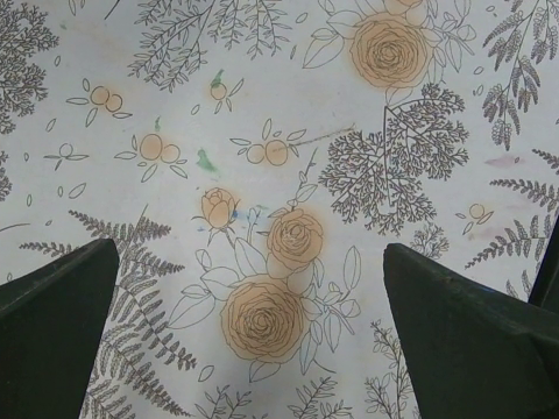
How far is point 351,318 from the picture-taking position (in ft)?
0.72

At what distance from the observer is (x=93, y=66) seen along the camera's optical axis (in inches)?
8.65

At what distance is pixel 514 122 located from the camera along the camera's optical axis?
0.23 meters

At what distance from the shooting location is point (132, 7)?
0.22 meters

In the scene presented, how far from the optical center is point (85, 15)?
221 millimetres

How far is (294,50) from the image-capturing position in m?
0.23

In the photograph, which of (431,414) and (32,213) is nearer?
(431,414)

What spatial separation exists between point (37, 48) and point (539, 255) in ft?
0.88

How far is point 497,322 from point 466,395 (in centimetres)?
2.0

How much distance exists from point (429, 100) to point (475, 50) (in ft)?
0.12

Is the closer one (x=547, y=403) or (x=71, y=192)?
(x=547, y=403)

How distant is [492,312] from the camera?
9.0 centimetres

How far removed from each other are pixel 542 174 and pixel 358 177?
92 millimetres

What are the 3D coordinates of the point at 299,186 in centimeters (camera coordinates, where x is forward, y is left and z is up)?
(22.2, -1.0, 1.1)

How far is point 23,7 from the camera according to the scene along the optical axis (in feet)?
0.72

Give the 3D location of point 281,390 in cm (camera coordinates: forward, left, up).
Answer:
(21.3, -0.1, -8.4)

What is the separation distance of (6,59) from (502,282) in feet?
0.88

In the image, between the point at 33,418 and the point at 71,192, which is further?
the point at 71,192

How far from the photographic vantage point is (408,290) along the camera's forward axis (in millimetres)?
129

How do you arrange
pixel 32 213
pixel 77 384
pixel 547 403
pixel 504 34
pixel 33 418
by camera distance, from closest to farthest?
1. pixel 547 403
2. pixel 33 418
3. pixel 77 384
4. pixel 32 213
5. pixel 504 34

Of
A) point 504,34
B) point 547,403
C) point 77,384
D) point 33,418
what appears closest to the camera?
point 547,403

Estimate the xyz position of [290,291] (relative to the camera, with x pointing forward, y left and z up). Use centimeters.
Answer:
(21.7, -0.5, -3.9)

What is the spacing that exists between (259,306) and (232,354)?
0.083ft
